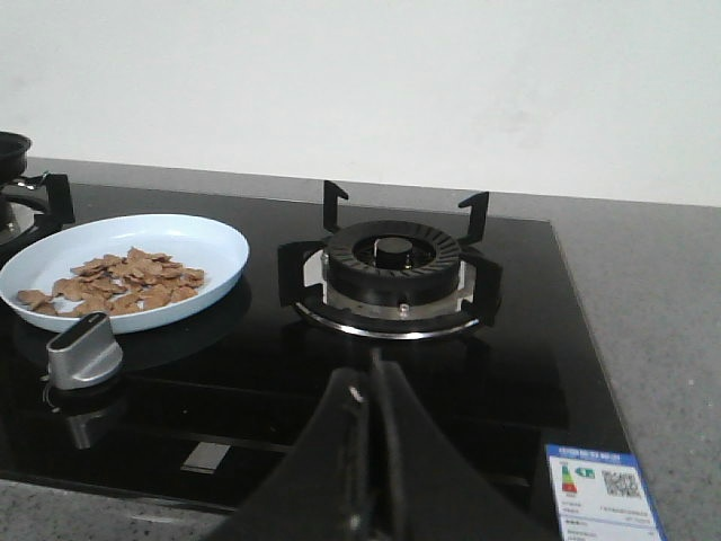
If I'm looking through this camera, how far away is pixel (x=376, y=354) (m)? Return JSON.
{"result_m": 0.371}
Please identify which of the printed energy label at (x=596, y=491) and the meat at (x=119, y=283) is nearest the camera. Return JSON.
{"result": "printed energy label"}
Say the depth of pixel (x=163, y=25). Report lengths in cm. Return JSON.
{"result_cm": 68.1}
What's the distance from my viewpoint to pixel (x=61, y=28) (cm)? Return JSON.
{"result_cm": 70.4}
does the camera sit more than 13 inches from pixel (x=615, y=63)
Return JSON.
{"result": true}
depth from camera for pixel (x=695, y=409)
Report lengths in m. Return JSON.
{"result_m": 0.339}
